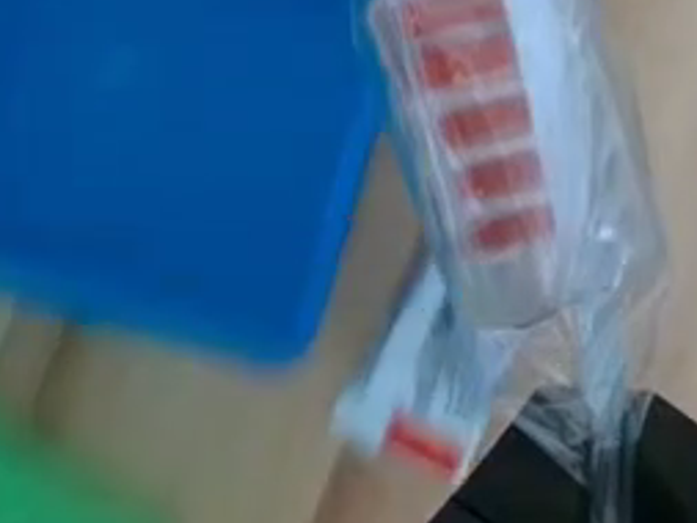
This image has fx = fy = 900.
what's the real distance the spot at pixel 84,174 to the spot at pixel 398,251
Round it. 0.08 m
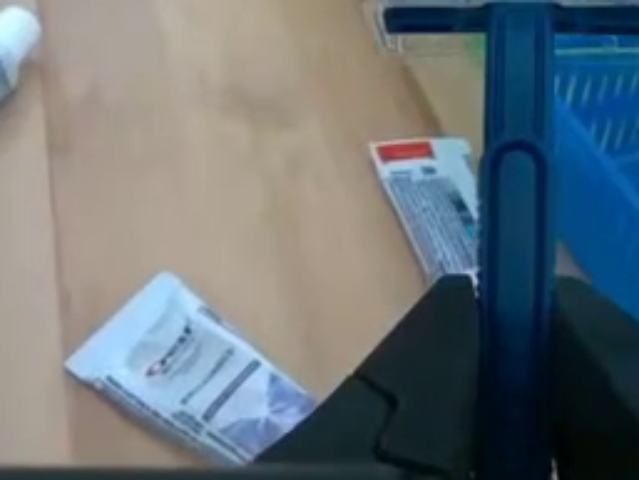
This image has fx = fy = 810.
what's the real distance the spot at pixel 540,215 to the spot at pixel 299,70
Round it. 0.24 m
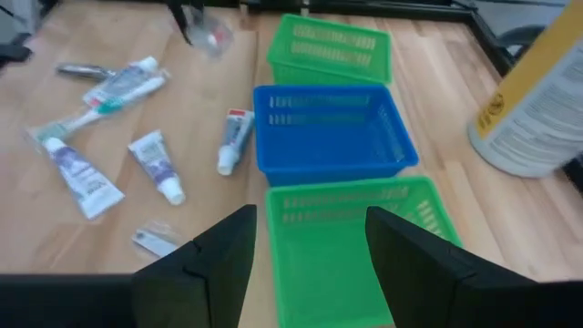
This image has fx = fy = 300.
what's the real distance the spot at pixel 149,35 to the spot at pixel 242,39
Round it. 0.14 m
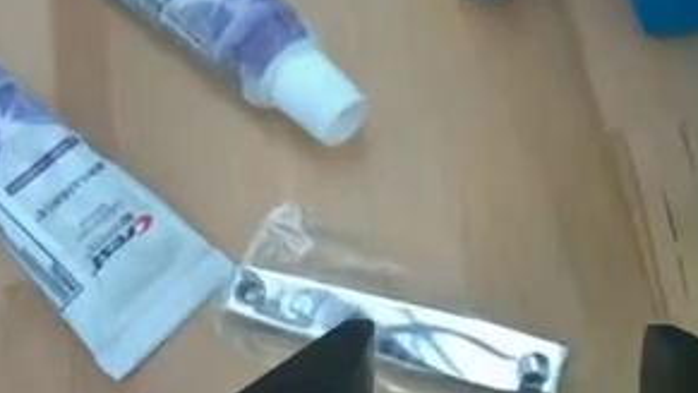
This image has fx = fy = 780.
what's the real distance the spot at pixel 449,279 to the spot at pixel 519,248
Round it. 0.02 m
